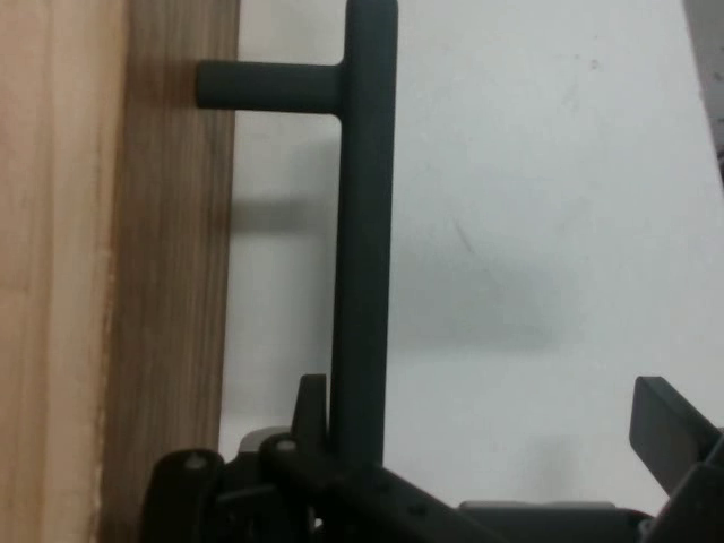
Along the viewing direction, how far away is the spot at (677, 268) in meters? Return JSON.
Answer: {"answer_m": 0.256}
What distance separates the spot at (652, 253) from the camera in meters? Return JSON.
Answer: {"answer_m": 0.257}
Tell which is farther away: the spot at (387, 520) or the spot at (259, 183). Return JSON.
Answer: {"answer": "spot at (259, 183)"}
I want to know how far the spot at (483, 101) is from the camera. Measure in meters. Return JSON.
Answer: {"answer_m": 0.263}
